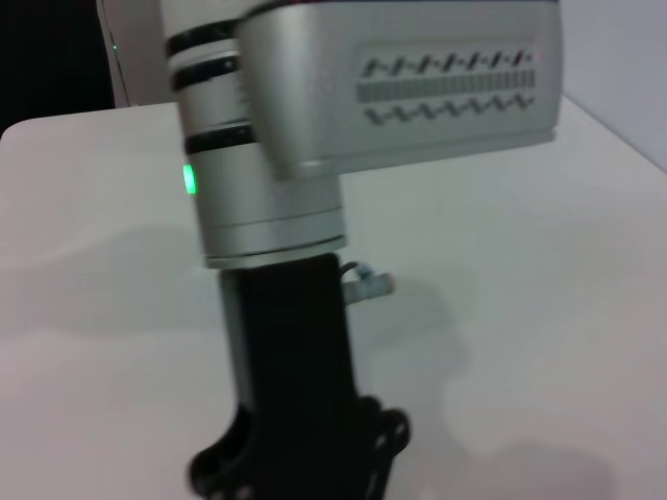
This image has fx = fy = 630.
pixel 107,158 camera depth = 593 mm
pixel 59,74 camera depth = 1325 mm
pixel 56,443 camera depth = 349 mm
pixel 541,476 camera depth = 335 mm
pixel 610,109 camera depth = 639 mm
pixel 186,272 camera depth = 464 mm
